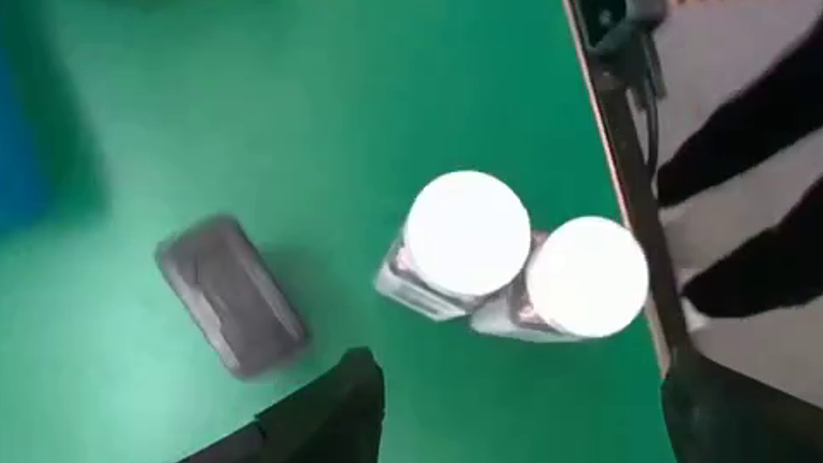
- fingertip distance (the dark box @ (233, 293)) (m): 0.130
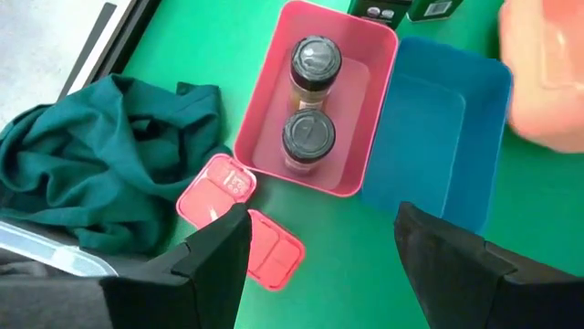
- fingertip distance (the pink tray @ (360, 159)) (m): 0.202
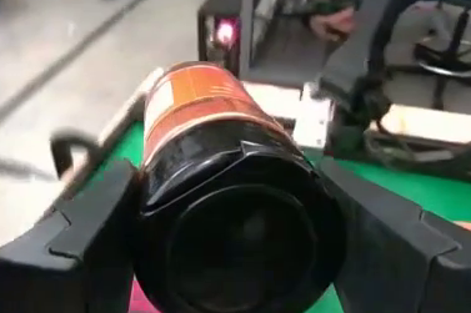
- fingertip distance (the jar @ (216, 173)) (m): 0.030
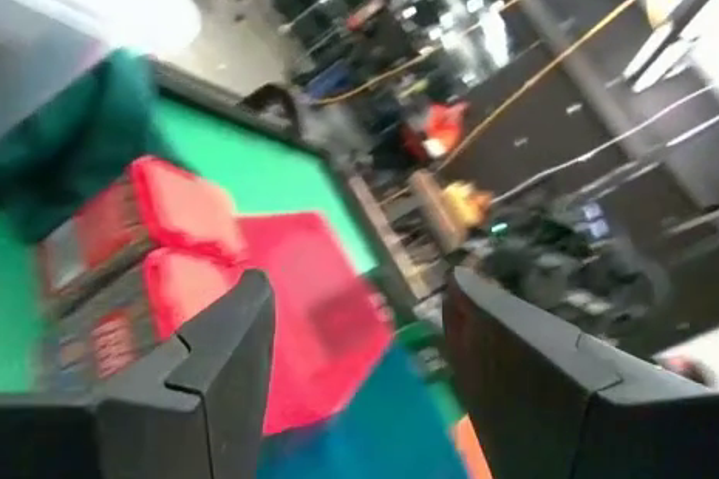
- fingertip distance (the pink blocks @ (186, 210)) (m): 0.169
